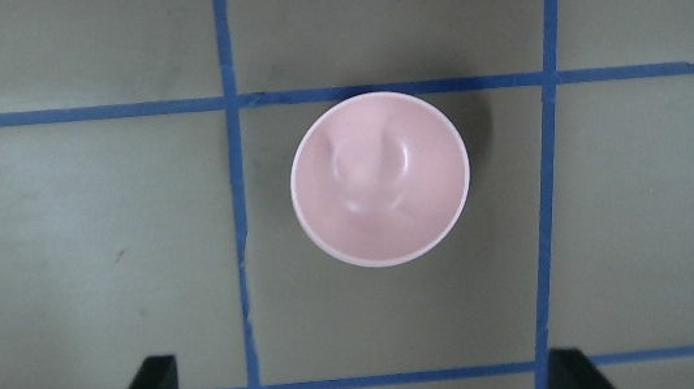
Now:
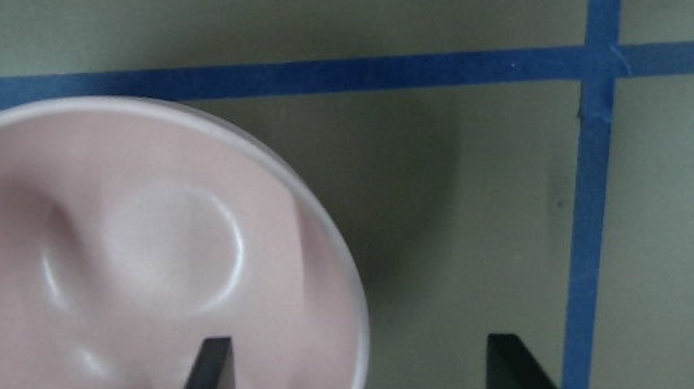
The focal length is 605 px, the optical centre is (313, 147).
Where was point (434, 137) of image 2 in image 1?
[482, 110]
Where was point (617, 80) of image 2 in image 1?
[557, 85]
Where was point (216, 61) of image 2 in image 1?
[395, 81]
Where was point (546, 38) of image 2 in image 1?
[526, 69]
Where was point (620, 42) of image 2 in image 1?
[557, 69]
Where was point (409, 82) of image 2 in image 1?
[472, 88]
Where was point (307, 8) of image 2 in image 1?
[432, 59]
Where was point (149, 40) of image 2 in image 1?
[368, 73]
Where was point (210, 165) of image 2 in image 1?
[393, 123]
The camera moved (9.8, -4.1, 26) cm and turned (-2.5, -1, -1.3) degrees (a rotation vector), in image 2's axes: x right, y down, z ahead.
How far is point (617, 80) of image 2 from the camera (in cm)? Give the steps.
In image 1: (557, 85)
Lens distortion: small
With the camera's turn undone = (557, 85) rotated by (2.5, 1, 1.3) degrees = (572, 63)
Disparity in x = 572 - 617 = -45 px
Pixels from centre = 572 - 313 = 259 px
Depth = (focal length * move right - pixels from centre * move ahead) / disparity = (605 * 9.8 - 259 * 26) / (-45) = (5929 - 6734) / (-45) = -805 / (-45) = 17.9 cm
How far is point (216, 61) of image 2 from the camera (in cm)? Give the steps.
In image 1: (395, 81)
Lens distortion: small
With the camera's turn undone = (395, 81) rotated by (2.5, 1, 1.3) degrees = (408, 56)
Disparity in x = 408 - 216 = 192 px
Pixels from centre = 408 - 313 = 95 px
Depth = (focal length * move right - pixels from centre * move ahead) / disparity = (605 * 9.8 - 95 * 26) / 192 = (5929 - 2470) / 192 = 3459 / 192 = 18.0 cm
